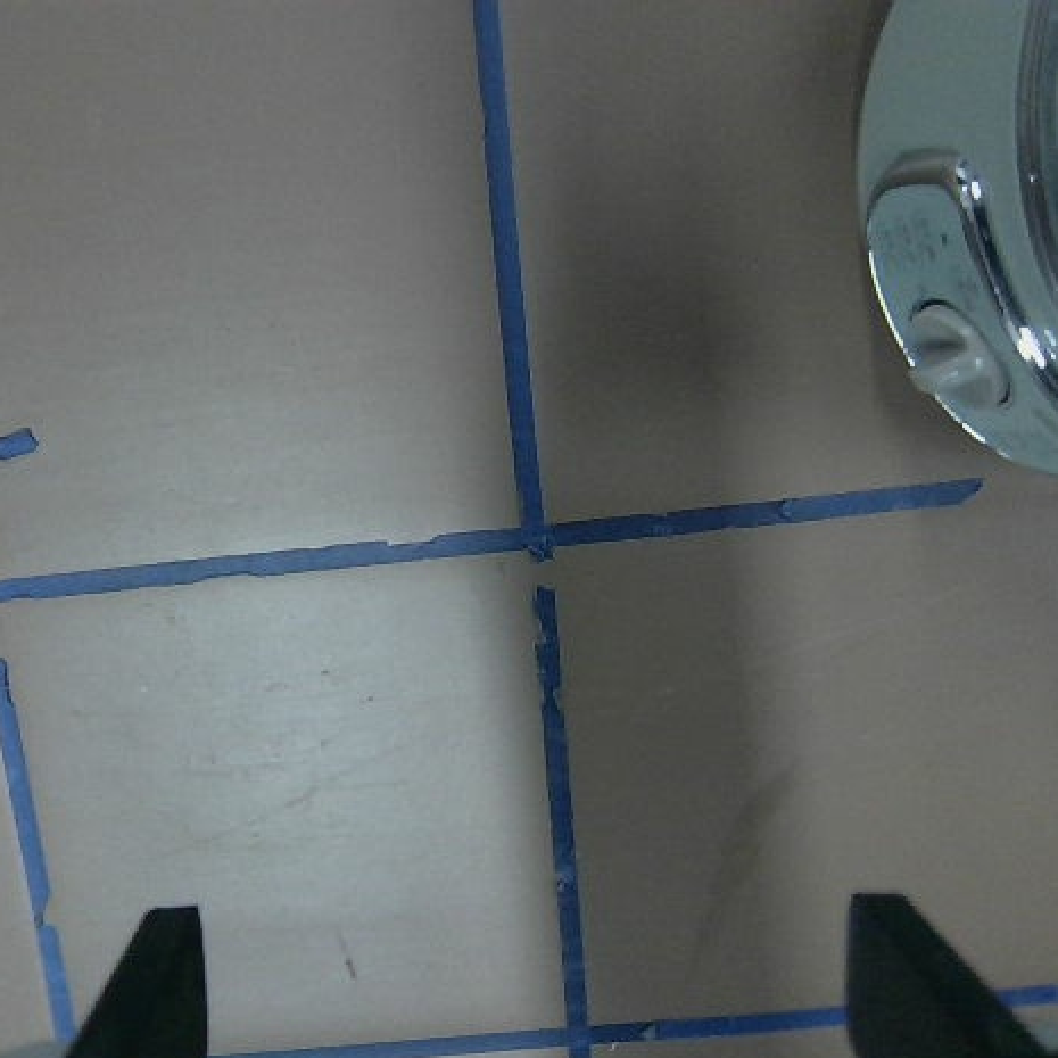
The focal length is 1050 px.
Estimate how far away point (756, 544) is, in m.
0.441
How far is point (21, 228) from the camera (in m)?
0.421
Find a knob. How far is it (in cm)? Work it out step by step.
Position in the image: (959, 369)
Endpoints: (912, 320), (991, 408)
Size in the image = sqrt((991 - 912)^2 + (408 - 320)^2) = 118 px
True size ≈ 3.8 cm
Depth = focal length * true size / size in the image = 1050 * 3.8 / 118 = 33.8 cm
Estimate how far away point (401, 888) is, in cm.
47.7
